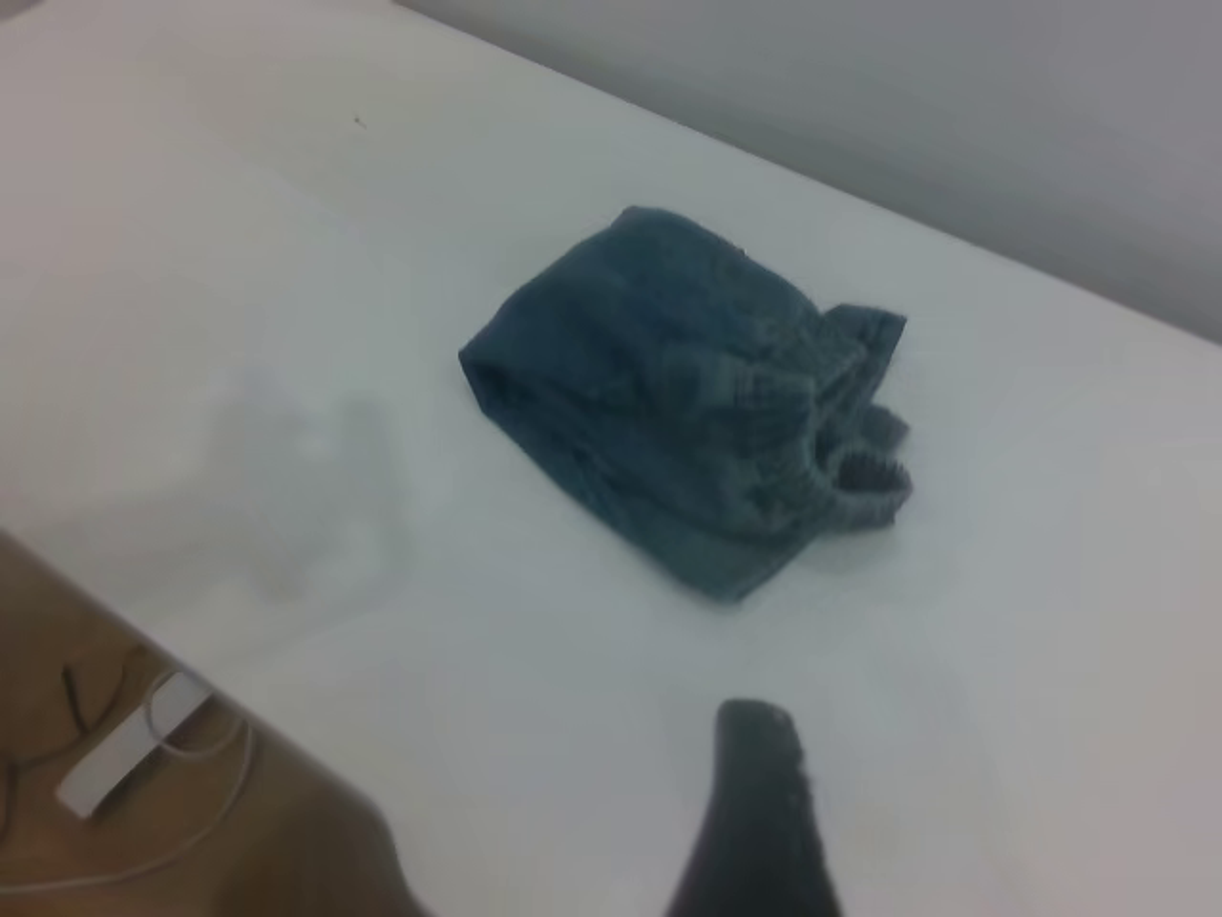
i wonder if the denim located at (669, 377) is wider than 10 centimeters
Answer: Yes
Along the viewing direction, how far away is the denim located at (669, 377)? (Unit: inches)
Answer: Close to 26.5 inches.
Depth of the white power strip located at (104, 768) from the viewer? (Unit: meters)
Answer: The depth is 1.461 meters.
